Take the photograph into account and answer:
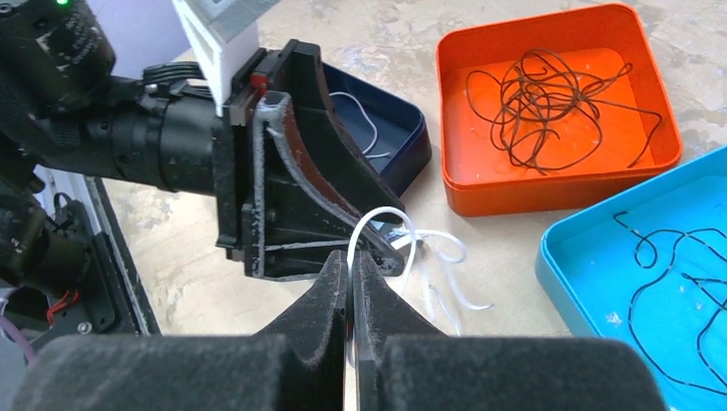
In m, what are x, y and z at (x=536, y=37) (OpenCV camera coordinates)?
(0.178, -0.173, 0.452)

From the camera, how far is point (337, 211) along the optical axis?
214 mm

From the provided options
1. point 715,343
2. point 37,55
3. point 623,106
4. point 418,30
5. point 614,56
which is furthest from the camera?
point 418,30

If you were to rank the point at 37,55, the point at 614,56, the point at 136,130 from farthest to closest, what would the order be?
1. the point at 614,56
2. the point at 136,130
3. the point at 37,55

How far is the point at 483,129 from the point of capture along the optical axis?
0.453 metres

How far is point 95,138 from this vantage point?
21.1 centimetres

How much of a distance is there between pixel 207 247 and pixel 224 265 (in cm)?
3.4

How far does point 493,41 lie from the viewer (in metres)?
0.459

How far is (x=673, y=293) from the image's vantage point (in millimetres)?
342

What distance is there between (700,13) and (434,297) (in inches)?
15.82

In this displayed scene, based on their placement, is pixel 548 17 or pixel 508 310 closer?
pixel 508 310

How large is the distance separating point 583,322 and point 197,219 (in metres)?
0.406

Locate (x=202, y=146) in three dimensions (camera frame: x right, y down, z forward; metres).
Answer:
(-0.079, -0.029, 0.211)

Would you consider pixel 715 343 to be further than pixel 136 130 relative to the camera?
Yes

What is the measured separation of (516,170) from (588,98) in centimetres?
10.7

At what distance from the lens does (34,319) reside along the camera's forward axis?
47.9 centimetres

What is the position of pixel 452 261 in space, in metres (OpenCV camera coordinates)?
(0.081, 0.051, 0.399)

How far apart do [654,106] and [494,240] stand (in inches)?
6.97

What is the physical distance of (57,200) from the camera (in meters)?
0.561

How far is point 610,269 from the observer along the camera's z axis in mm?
362

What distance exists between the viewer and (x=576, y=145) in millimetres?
419

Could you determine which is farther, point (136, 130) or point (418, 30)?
point (418, 30)

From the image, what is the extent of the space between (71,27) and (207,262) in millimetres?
337
